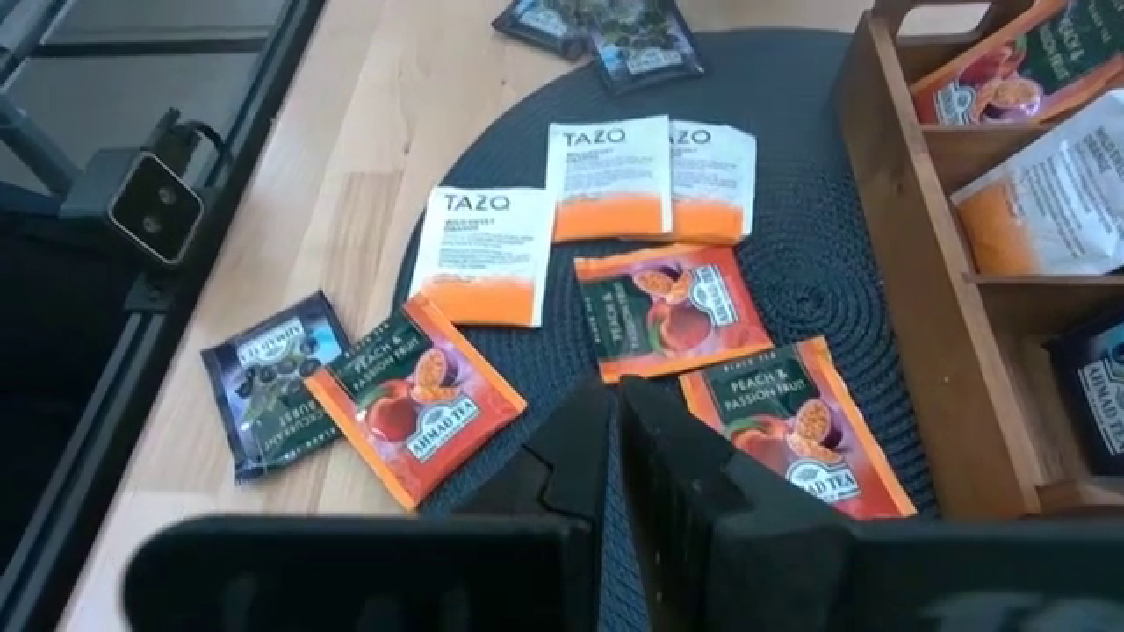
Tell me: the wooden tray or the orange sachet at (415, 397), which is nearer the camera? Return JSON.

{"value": "wooden tray"}

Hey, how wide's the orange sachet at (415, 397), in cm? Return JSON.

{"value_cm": 6.4}

